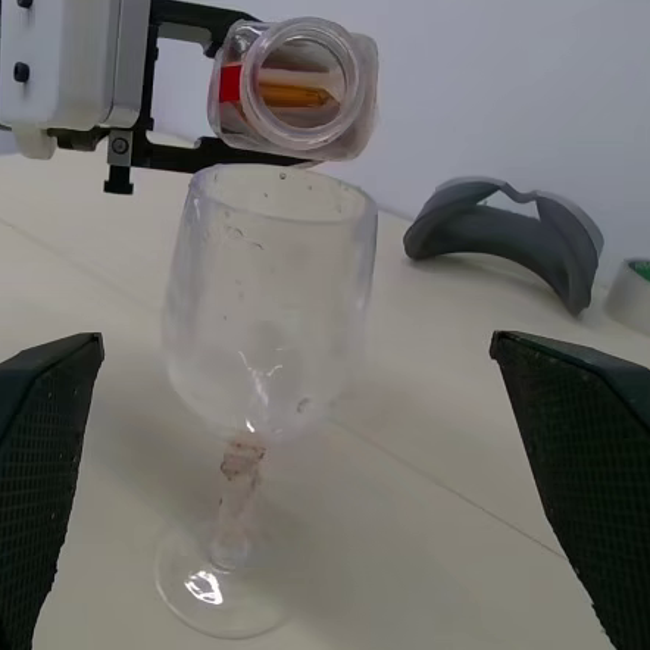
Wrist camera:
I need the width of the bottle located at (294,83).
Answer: Approximately 5.5 centimeters.
